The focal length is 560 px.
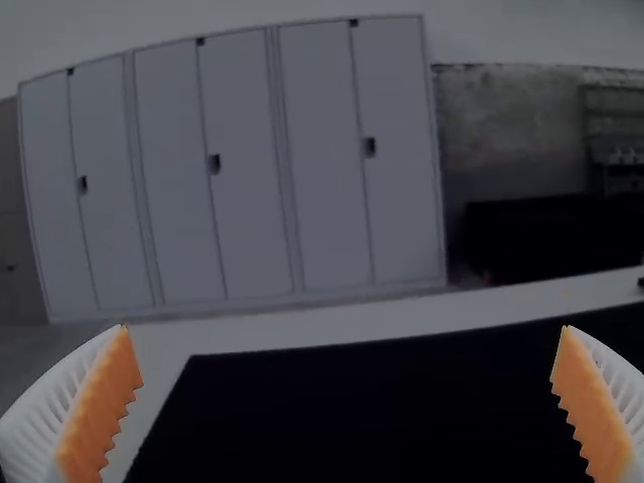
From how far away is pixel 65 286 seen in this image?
11.178 feet

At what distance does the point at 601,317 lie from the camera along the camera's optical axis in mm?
895

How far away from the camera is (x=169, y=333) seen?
1054 millimetres

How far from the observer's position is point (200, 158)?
3.29 meters

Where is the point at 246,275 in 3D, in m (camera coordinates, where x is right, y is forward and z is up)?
(-0.669, 3.488, -0.152)

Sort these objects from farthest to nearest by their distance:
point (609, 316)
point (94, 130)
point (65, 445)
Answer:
point (94, 130) → point (609, 316) → point (65, 445)

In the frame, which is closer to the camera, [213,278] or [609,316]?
[609,316]

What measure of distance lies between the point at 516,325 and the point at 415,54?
2.65 metres

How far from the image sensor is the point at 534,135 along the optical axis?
3.73 m

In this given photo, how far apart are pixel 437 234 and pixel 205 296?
1.54 m

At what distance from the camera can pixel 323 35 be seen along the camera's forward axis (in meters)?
3.14

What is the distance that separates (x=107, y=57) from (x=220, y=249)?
1.50 meters

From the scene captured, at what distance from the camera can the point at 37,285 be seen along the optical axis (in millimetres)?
3358

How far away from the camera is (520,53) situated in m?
3.55

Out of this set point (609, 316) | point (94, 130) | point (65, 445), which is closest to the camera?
point (65, 445)

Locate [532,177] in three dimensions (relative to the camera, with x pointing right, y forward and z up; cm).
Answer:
(131.4, 380.0, 53.3)

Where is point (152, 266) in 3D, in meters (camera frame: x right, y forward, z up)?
(-1.297, 3.424, -0.097)

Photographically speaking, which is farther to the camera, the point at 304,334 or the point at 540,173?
the point at 540,173

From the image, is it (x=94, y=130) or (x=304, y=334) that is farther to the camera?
(x=94, y=130)

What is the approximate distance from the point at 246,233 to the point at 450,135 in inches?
59.99

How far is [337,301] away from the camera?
3.53m

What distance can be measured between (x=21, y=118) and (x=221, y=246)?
177.1cm

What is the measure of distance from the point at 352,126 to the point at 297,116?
1.118 feet
